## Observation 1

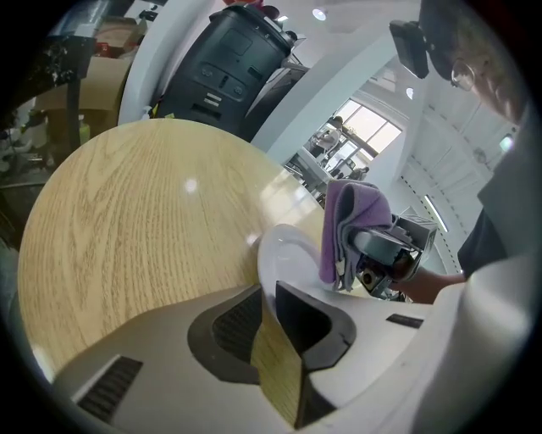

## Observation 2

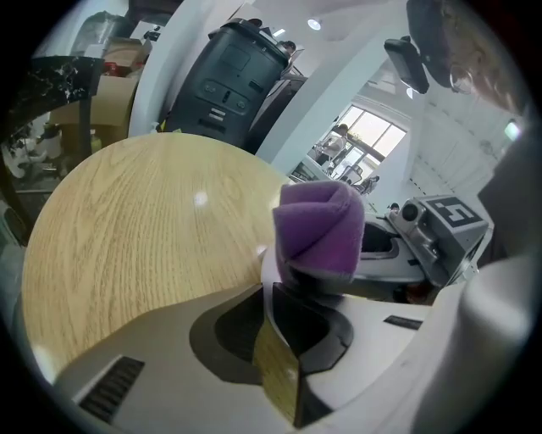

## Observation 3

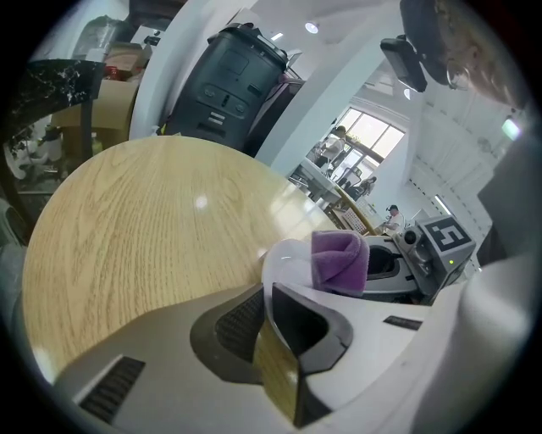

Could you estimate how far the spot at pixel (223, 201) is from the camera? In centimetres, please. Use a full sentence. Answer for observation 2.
Looking through the camera, the spot at pixel (223, 201) is about 16 centimeters away.
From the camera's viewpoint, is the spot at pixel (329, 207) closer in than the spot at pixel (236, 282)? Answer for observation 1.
no
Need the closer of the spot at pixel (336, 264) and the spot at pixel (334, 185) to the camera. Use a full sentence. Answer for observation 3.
Checking the spot at pixel (336, 264) against the spot at pixel (334, 185), the one with less depth is the spot at pixel (336, 264).
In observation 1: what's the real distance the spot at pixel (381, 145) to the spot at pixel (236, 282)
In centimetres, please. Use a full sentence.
The vector from the spot at pixel (381, 145) to the spot at pixel (236, 282) has a length of 567 centimeters.
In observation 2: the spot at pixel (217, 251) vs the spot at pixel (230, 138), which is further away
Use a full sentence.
Comparing the spot at pixel (230, 138) and the spot at pixel (217, 251), the more distant object is the spot at pixel (230, 138).
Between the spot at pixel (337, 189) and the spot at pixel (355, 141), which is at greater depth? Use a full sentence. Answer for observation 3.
Measured from the camera, the farther of the spot at pixel (337, 189) and the spot at pixel (355, 141) is the spot at pixel (355, 141).
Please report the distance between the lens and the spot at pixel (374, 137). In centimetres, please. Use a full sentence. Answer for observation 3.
From the lens, the spot at pixel (374, 137) is about 351 centimeters away.
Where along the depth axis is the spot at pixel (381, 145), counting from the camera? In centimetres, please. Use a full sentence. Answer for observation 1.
Seen from the camera, the spot at pixel (381, 145) lies at a depth of 332 centimeters.
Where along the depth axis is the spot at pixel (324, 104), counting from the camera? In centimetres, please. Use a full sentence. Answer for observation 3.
The spot at pixel (324, 104) has a depth from the camera of 56 centimeters.
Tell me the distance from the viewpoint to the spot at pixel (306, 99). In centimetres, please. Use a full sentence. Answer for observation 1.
The distance from the camera to the spot at pixel (306, 99) is 54 centimeters.
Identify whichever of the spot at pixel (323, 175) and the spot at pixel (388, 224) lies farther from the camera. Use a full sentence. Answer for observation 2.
When the spot at pixel (323, 175) and the spot at pixel (388, 224) are compared by camera distance, the farther is the spot at pixel (323, 175).
